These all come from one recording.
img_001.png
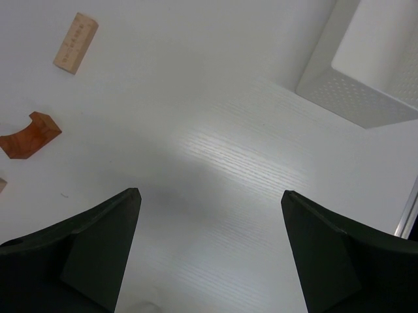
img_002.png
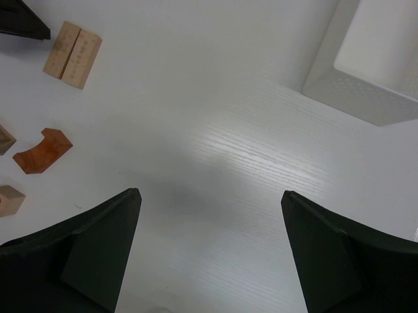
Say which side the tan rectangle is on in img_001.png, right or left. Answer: Left
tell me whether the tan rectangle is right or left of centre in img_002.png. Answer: Left
